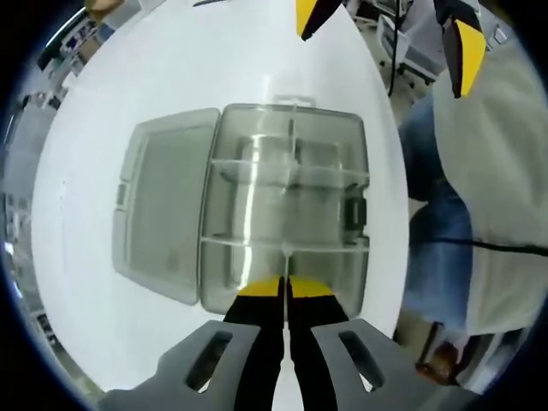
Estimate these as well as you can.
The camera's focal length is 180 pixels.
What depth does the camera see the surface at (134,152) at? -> 14.8 centimeters
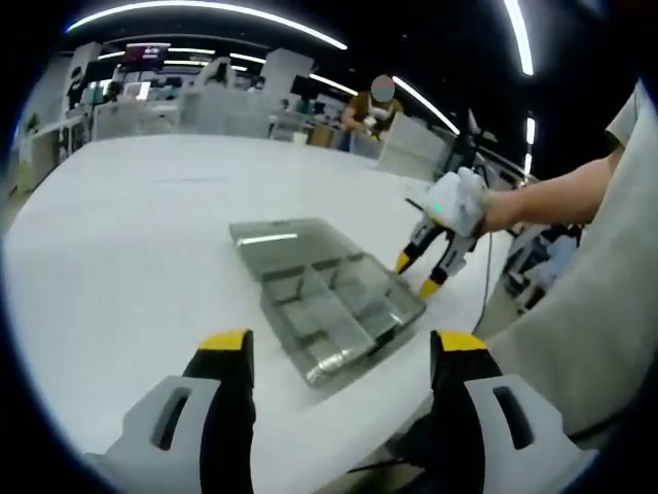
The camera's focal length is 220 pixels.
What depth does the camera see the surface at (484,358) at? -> 7.0 centimeters
